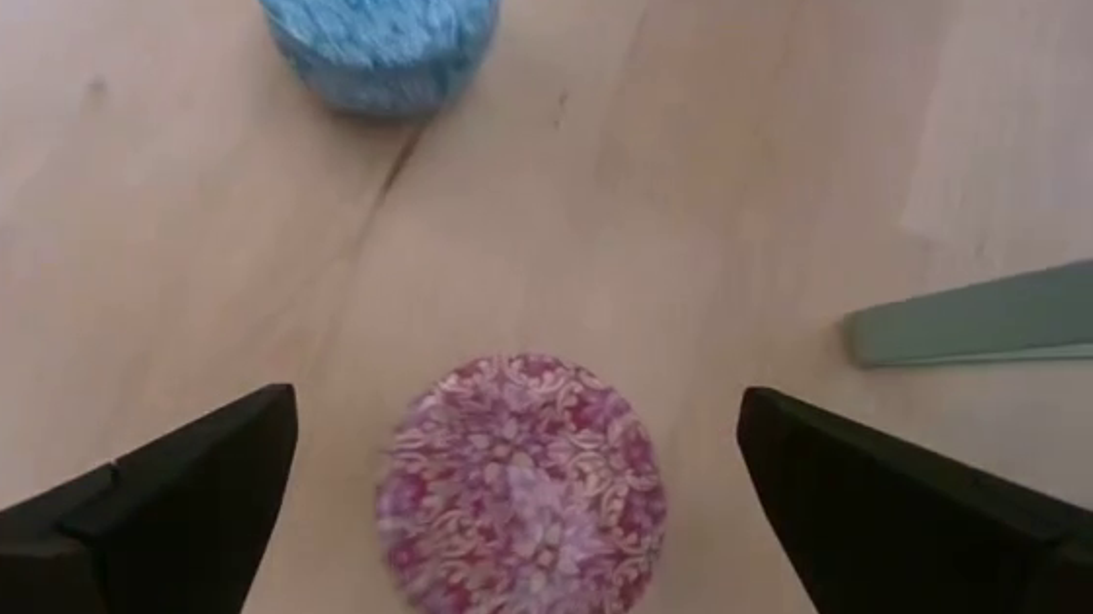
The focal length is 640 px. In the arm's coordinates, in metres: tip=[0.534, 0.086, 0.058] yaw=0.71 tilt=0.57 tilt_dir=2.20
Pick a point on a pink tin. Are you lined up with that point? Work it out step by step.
Pink tin: pixel (525, 505)
Going straight down, the gripper lands at: (511, 422)
Gap right in the picture ≈ 0.002 m
Gap up in the picture ≈ -0.016 m
Picture right, in the arm's axes = (cos(yaw), sin(yaw)) = (cos(0.71), sin(0.71)) = (0.758, 0.652)
Picture up, in the arm's axes = (-sin(yaw), cos(yaw)) = (-0.652, 0.758)
Move = gap right × picture right + gap up × picture up = 0.002 × (0.758, 0.652) + (-0.016) × (-0.652, 0.758) = (0.012, -0.011) m
New position = tip + move = (0.534, 0.086) + (0.012, -0.011) = (0.546, 0.075) m
Distance to move = √(0.012² + (-0.011)²) = 0.016 m
Lined up (within 0.02 m)? 0.016 < 0.02, so yes
